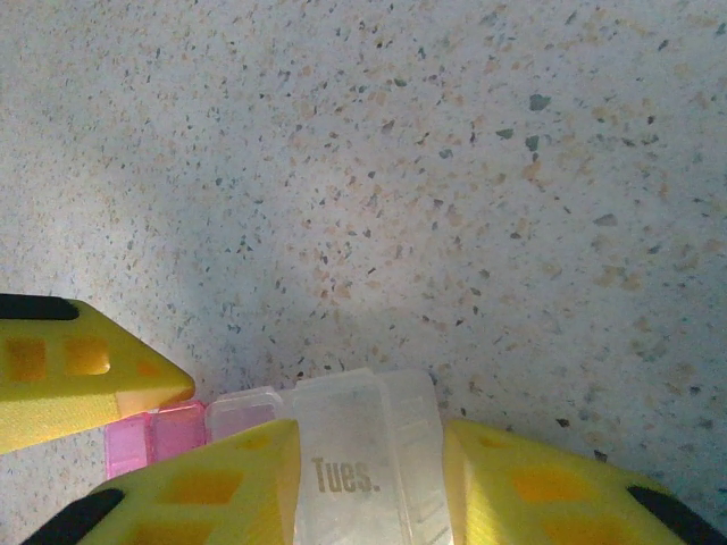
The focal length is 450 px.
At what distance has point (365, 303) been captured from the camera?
0.384 ft

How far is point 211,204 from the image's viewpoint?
0.524ft

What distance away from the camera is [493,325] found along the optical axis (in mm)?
97

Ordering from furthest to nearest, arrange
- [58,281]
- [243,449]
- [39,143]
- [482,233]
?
[39,143] → [58,281] → [482,233] → [243,449]

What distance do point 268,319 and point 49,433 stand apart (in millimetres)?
61

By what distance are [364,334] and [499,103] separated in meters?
0.064

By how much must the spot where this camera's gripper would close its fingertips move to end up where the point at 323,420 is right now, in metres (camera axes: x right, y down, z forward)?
(-0.010, -0.004, 0.001)

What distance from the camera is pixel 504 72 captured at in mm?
100

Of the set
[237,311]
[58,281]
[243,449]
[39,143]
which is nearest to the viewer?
[243,449]

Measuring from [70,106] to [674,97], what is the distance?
0.918 feet

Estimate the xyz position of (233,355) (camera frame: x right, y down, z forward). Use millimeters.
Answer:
(-43, 26, 146)

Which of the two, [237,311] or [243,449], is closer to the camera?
[243,449]

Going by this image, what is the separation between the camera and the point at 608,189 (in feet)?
0.282

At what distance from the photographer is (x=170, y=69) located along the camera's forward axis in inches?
7.25

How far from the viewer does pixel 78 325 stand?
11.2 centimetres

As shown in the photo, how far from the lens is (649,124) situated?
8.3cm

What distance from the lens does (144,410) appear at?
0.118 m

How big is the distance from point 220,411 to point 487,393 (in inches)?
2.58

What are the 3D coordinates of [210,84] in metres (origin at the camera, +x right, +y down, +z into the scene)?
(-0.058, -0.073, 0.167)

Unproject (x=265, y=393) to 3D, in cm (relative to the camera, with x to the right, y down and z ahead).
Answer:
(-2.3, 2.7, 10.4)

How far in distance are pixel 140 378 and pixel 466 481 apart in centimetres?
8.6

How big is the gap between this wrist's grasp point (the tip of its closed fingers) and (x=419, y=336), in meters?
0.027

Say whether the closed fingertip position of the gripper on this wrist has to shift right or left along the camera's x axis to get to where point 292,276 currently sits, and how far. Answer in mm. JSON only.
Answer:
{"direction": "left", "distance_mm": 23}

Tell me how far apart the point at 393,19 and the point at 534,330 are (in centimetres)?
9.0

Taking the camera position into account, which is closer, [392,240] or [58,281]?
[392,240]

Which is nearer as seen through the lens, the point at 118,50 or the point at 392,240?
the point at 392,240

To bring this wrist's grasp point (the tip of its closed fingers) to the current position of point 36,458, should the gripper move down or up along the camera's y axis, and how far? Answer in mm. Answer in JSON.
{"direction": "down", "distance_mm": 60}
